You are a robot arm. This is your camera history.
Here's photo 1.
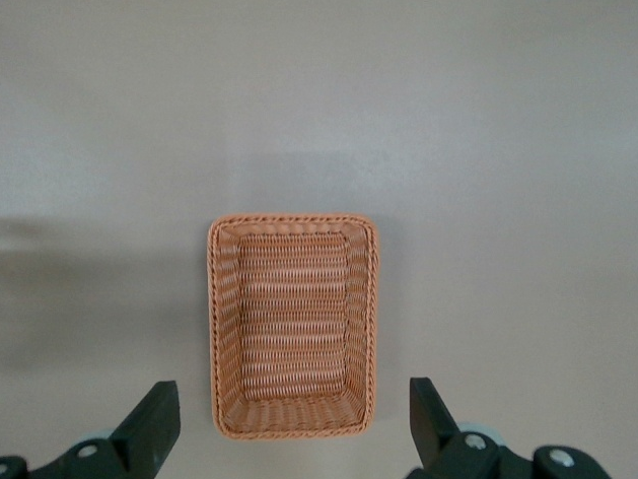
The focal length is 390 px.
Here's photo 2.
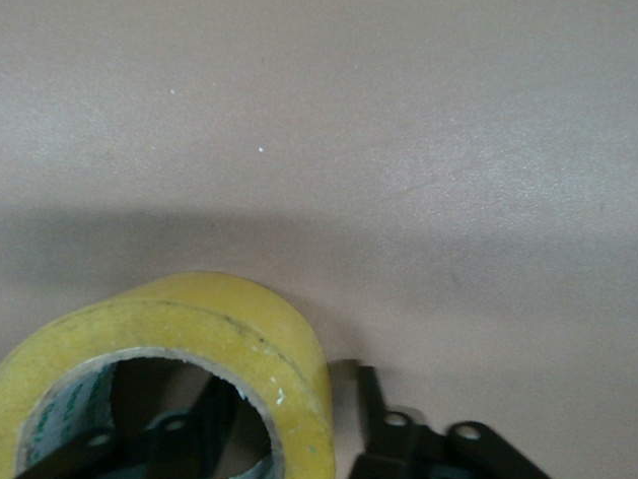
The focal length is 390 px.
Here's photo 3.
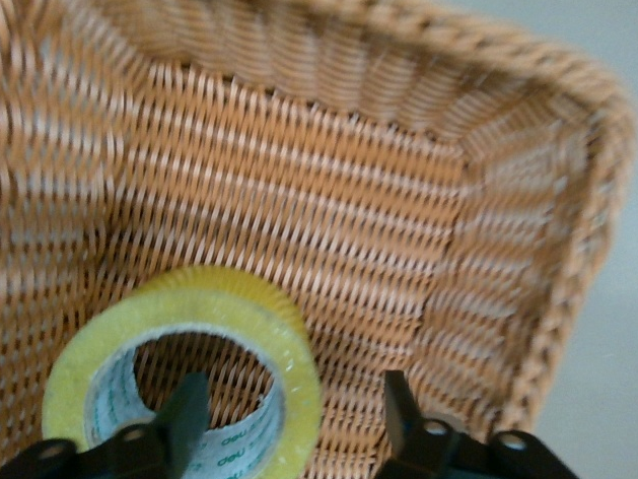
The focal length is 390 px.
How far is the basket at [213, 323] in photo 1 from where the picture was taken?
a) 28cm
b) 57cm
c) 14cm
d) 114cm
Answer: b
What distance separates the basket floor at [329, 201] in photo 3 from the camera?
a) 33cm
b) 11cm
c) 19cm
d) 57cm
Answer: c
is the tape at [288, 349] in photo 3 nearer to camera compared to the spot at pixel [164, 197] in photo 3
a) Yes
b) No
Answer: a
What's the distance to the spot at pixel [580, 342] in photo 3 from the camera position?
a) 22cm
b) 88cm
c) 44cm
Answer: a
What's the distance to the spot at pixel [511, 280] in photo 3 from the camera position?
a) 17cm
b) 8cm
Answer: a
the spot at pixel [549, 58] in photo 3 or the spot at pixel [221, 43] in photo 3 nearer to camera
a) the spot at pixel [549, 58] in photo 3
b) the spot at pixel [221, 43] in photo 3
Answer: a
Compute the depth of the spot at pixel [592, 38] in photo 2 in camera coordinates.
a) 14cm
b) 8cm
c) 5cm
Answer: a
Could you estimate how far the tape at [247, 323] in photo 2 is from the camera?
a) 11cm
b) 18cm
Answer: a
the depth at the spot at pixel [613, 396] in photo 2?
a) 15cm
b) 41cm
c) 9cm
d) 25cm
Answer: a
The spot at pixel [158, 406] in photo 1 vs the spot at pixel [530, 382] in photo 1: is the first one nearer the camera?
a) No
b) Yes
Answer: b
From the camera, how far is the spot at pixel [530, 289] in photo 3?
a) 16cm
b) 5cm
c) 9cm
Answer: a
